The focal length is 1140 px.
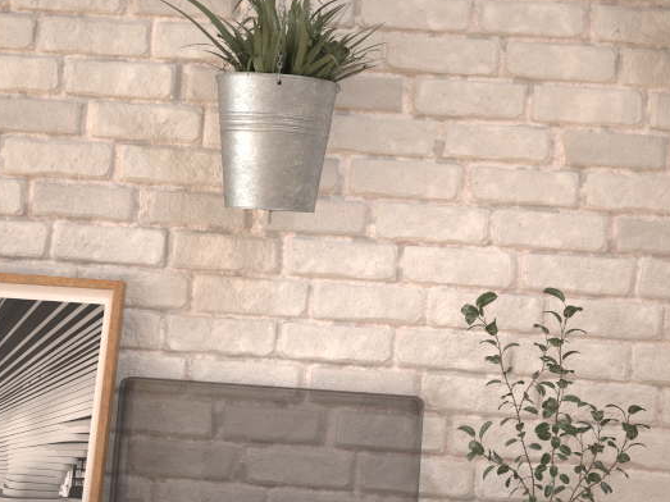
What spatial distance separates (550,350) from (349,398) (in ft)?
1.14

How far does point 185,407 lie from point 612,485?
2.40 ft

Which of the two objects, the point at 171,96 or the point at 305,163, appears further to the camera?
the point at 171,96

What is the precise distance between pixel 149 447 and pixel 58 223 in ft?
1.36

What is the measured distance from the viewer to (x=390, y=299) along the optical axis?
1.93m

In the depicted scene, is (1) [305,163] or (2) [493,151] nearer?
(1) [305,163]

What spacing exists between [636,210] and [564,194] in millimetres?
123

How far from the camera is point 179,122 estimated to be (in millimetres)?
1954

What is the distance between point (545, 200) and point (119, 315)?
2.41 feet

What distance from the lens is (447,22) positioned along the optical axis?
191 centimetres

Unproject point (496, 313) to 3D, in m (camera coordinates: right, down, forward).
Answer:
(0.27, 0.10, 1.91)

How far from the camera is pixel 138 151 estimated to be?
196cm

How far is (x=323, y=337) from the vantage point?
6.37 ft

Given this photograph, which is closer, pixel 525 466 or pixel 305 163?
pixel 305 163

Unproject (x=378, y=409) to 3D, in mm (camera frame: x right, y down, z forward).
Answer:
(74, 265, 1925)

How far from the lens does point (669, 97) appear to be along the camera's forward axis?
6.15 ft

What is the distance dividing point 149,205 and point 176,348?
249mm

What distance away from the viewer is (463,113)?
75.2 inches

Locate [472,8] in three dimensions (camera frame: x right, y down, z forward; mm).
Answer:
(233, -413, 1903)

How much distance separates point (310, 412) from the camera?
1.94m

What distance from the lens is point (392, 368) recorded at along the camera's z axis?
1.94m
